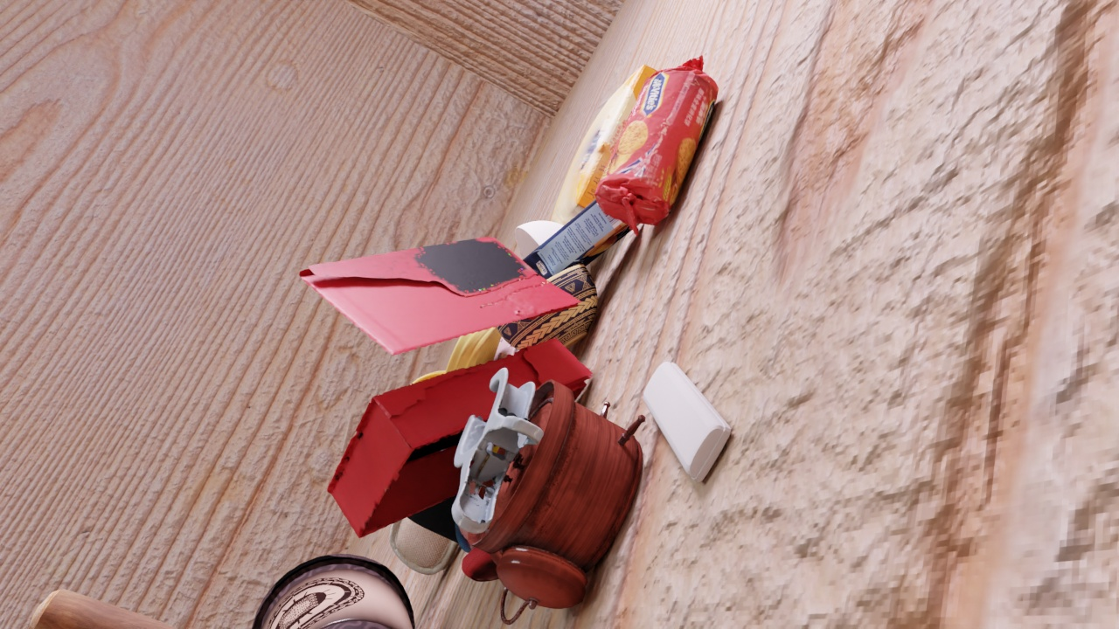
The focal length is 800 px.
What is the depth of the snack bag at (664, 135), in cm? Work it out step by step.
Opposite edges: (701, 57), (626, 224)
Real size ≈ 17.5 cm
Size in pixels = sqrt((701 - 626)^2 + (224 - 57)^2) = 183 px
Depth = focal length * real size / size in pixels = 800 * 17.5 / 183 = 76.5 cm
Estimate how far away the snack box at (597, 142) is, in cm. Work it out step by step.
Opposite edges: (638, 68), (564, 222)
Real size ≈ 20.6 cm
Size in pixels = sqrt((638 - 564)^2 + (222 - 68)^2) = 171 px
Depth = focal length * real size / size in pixels = 800 * 20.6 / 171 = 96.4 cm
